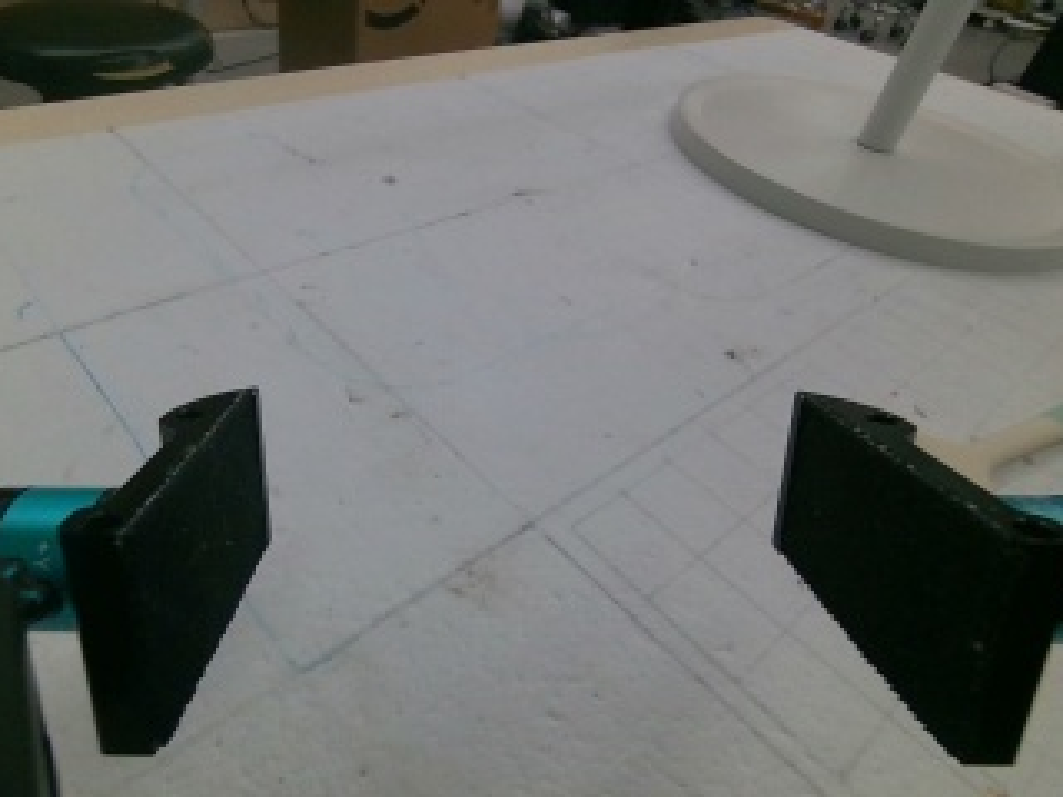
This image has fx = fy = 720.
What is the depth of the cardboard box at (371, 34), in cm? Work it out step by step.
True size ≈ 56.7 cm
Endpoints: (280, 34), (496, 34)
Apparent size = 496 − 280 = 216 px
Depth = focal length × true size ÷ apparent size = 720 × 56.7 ÷ 216 = 189.0 cm
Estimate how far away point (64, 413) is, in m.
0.18
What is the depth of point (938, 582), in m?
0.07
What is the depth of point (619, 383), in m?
0.22
